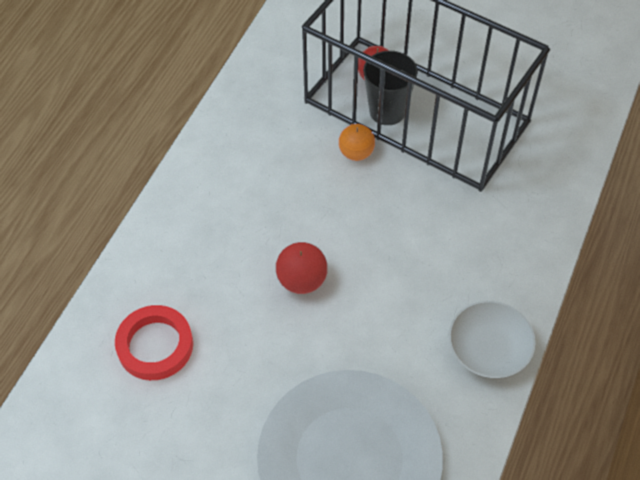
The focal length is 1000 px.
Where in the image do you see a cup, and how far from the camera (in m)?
(392,82), 1.693 m

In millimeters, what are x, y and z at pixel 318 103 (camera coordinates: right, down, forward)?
(-3, -233, 1702)

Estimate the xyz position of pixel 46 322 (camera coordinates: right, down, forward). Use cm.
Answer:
(-66.4, 20.0, 241.9)

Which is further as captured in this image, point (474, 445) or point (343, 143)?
point (343, 143)

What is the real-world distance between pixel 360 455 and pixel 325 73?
26.89 inches

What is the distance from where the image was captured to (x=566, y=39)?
179.5cm

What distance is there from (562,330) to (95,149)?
1.315 m

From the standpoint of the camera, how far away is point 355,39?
178.1 centimetres

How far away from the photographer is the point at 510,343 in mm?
1464

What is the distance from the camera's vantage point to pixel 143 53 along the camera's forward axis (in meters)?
2.890

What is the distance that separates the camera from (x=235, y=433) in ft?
4.583

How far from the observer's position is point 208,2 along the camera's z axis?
2.999 metres

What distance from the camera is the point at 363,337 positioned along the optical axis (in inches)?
58.11

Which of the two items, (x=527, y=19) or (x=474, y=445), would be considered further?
(x=527, y=19)

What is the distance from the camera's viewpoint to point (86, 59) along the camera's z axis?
9.447 feet

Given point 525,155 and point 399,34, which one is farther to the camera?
point 399,34

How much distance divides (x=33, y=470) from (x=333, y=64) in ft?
2.763

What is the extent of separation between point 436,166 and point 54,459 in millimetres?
745
